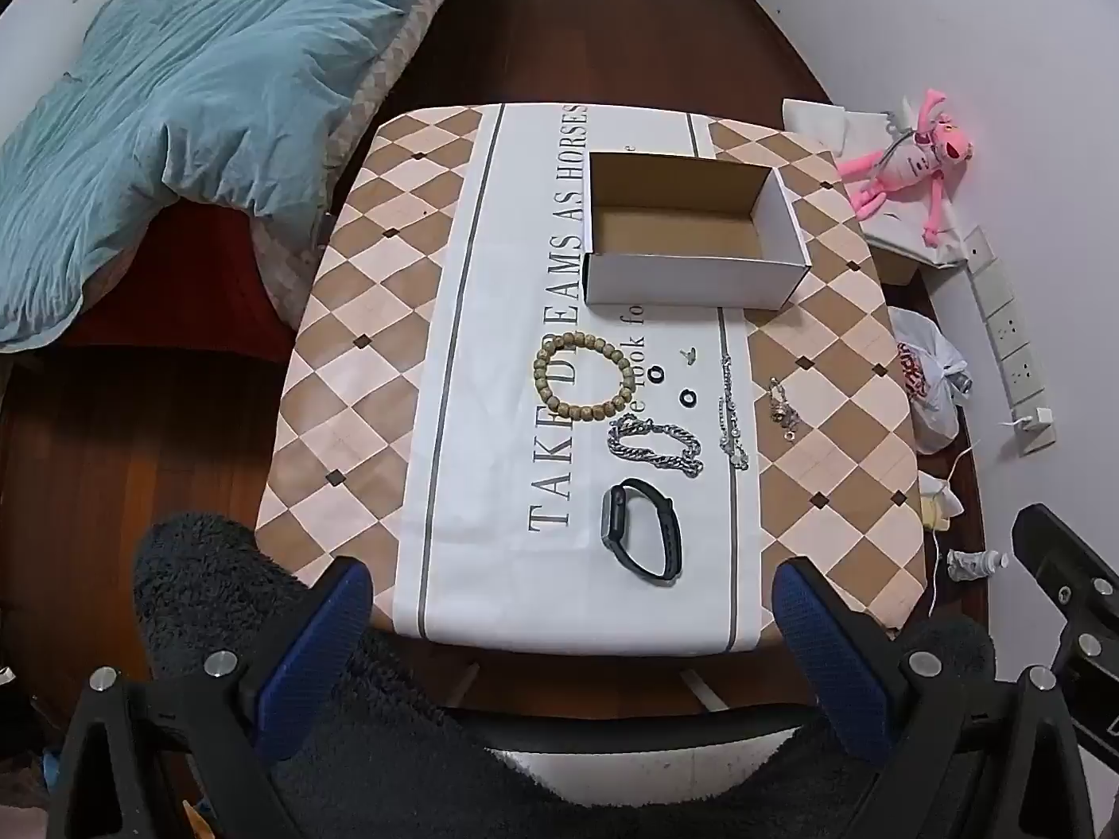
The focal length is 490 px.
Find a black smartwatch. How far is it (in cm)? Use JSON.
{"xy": [615, 500], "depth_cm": 33.0}
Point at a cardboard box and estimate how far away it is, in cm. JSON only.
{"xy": [674, 231], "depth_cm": 43.3}
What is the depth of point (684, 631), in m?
0.321
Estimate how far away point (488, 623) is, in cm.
32.3
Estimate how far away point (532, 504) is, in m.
0.352
